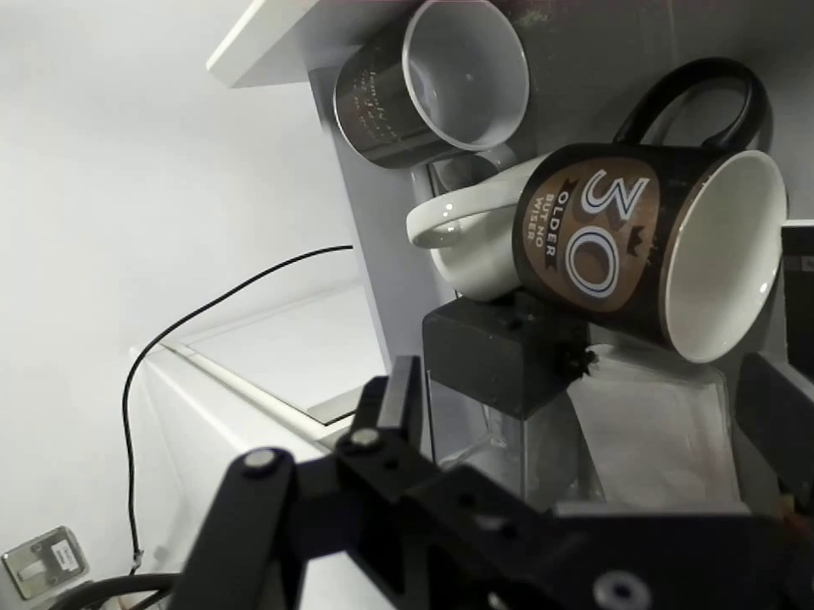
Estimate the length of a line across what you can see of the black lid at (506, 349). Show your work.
Actual size ≈ 10.1 cm
Opposite edges: (429, 314), (572, 380)
Apparent size = sqrt((572 - 429)^2 + (380 - 314)^2) = 157 px
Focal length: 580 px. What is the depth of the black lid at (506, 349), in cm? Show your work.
Distance = focal length * actual size / apparent size = 580 * 10.1 / 157 = 37.3 cm
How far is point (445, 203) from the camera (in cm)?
31.4
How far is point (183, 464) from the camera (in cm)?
84.5
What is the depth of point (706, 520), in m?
0.087
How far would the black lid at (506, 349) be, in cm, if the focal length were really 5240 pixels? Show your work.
Distance = focal length * actual size / apparent size = 5240 * 10.1 / 157 = 337.1 cm
